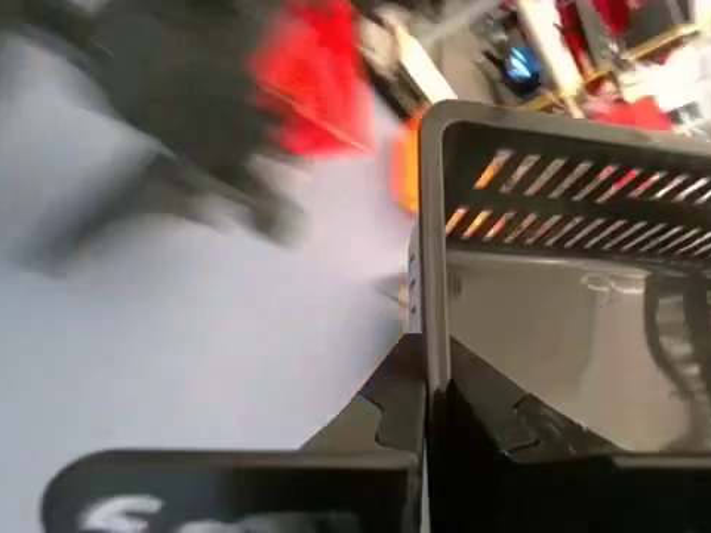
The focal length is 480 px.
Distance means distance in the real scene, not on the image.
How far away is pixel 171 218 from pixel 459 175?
21.8cm

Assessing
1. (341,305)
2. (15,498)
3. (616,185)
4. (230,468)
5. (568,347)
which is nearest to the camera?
(230,468)

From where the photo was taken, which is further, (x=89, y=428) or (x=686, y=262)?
(x=89, y=428)

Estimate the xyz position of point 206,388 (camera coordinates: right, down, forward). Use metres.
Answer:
(-0.087, 0.072, 0.284)

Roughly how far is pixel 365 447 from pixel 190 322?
0.251m

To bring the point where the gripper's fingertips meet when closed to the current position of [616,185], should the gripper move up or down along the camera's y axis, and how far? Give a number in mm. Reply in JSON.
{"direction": "up", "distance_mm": 43}

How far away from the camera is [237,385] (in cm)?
30.1

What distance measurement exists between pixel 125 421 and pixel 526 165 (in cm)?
22.6

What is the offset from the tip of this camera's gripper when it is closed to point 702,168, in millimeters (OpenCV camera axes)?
(85, -47, 25)

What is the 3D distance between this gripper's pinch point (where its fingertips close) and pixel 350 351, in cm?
28.8

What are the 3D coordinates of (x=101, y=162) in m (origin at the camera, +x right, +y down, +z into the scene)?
(-0.142, -0.059, 0.274)

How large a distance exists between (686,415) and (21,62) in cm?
35.1

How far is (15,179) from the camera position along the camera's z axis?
238 mm

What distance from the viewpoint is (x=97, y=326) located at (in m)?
0.248

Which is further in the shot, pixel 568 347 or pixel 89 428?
pixel 89 428

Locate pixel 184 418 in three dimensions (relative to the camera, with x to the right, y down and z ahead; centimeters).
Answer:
(-9.4, 8.4, 26.9)

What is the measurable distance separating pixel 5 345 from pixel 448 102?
21.8cm

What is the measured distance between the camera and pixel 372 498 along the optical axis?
0.115 feet

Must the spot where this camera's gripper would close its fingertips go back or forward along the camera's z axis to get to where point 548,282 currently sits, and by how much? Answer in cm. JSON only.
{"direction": "forward", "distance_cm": 7.1}

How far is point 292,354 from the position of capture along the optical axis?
34.3 cm

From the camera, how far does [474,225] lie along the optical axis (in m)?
0.160

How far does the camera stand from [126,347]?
25.6 cm

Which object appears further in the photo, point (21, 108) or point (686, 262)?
point (21, 108)

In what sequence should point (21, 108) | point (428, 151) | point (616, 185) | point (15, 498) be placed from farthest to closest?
point (21, 108) > point (15, 498) > point (616, 185) > point (428, 151)

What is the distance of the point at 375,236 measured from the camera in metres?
0.466

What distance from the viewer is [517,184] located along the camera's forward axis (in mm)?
138

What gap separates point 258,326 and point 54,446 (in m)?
0.134
